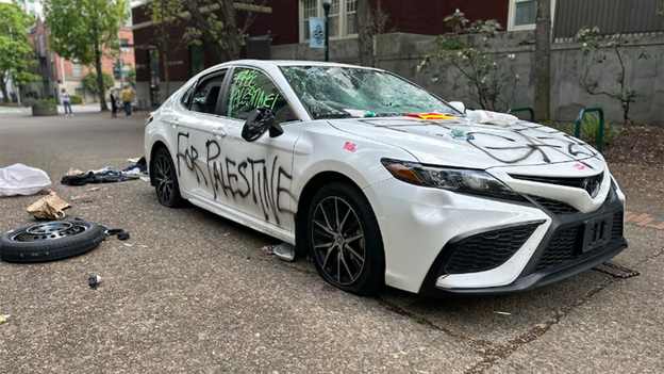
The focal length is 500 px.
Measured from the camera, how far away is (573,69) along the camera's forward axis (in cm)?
1121

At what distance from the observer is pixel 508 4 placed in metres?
14.8

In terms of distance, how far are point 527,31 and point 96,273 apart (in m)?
11.7

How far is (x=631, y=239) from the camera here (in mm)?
4461

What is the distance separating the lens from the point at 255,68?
4.21 m

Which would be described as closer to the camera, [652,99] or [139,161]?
[139,161]

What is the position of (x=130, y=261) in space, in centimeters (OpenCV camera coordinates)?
(-157, 58, 388)

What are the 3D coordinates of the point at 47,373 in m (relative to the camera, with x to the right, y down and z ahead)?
(-1.36, 0.89, 2.38)

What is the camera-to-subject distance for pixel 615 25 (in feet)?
36.3

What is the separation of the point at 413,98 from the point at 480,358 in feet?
7.87

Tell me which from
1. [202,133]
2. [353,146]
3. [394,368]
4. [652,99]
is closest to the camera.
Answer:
[394,368]

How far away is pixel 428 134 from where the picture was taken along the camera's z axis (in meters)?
3.07

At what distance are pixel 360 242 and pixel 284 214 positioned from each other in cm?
77

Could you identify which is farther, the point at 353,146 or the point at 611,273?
the point at 611,273

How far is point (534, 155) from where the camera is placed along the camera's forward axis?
294 centimetres

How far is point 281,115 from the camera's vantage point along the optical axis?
376cm

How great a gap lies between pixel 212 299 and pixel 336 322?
0.86 metres

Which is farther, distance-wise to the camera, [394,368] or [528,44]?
[528,44]

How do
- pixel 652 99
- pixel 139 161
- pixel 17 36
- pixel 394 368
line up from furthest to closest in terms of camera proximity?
pixel 17 36 > pixel 652 99 > pixel 139 161 > pixel 394 368

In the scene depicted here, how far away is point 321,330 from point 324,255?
716mm

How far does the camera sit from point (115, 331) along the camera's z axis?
9.10 feet

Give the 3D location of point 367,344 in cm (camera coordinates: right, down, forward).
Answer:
(19, 84, 265)

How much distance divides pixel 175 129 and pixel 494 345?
12.2 ft
